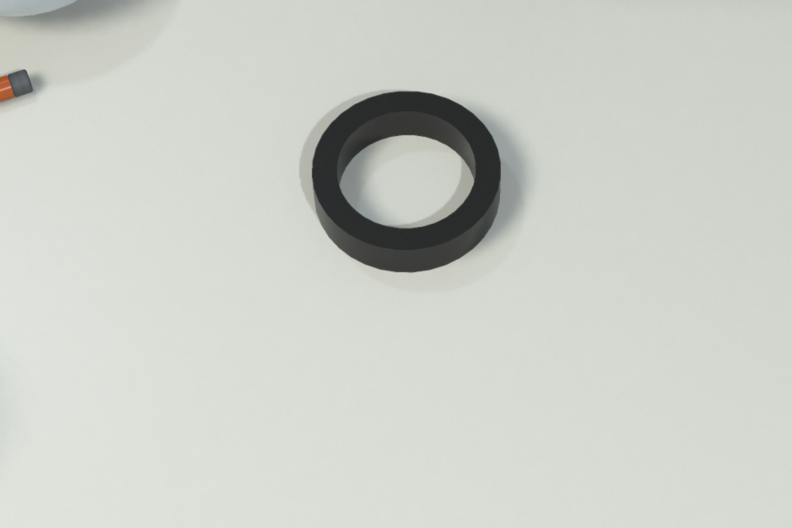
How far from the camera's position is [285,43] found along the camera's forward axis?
1.290 m

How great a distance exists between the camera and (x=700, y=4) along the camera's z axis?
1298mm

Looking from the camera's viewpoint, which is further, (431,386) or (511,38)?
(511,38)

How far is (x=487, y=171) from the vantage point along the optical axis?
1.214 m

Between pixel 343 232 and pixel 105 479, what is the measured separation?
184mm

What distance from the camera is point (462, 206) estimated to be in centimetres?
120.3

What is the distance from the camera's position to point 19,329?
1.198m

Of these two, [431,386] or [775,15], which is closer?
[431,386]

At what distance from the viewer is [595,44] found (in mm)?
1285

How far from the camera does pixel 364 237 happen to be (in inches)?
47.04

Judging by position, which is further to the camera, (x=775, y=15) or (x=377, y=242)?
(x=775, y=15)

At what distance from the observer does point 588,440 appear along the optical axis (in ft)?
3.796

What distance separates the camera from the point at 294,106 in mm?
1268

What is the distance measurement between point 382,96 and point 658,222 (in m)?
0.168

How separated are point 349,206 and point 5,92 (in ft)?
0.708

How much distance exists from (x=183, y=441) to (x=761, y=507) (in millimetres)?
300

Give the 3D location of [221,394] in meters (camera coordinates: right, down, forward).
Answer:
(-0.092, 0.069, 1.176)

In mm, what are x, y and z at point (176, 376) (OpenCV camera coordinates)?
(-116, 60, 1182)

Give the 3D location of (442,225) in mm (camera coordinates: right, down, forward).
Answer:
(25, -21, 1197)

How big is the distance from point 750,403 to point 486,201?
0.583 ft

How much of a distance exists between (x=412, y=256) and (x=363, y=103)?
0.325 feet
